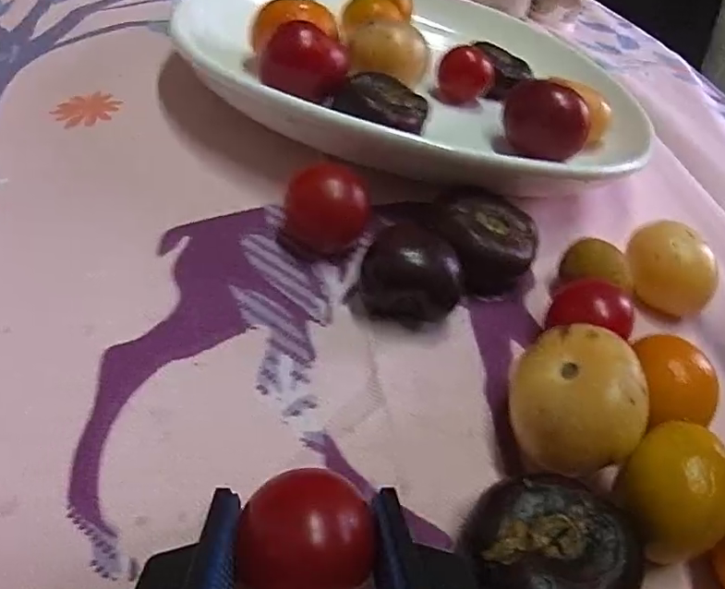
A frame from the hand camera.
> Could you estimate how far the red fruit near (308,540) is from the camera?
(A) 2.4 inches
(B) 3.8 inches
B
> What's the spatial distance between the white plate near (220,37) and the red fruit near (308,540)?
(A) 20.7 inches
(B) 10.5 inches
B
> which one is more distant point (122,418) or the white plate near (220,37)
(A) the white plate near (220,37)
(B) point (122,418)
A
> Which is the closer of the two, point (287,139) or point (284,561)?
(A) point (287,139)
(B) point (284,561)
B
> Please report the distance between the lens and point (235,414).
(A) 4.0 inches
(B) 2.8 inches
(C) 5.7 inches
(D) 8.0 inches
C
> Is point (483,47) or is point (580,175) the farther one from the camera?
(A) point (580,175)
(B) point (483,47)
B
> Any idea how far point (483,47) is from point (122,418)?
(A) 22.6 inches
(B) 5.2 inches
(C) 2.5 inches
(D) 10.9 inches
D
